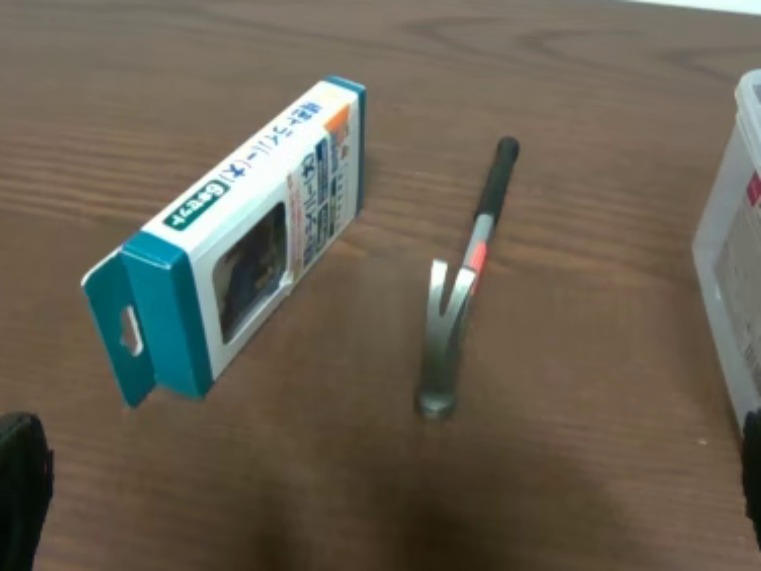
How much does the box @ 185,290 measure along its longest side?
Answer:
14.4 cm, roughly.
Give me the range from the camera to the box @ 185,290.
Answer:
I'd estimate 22.4 cm.
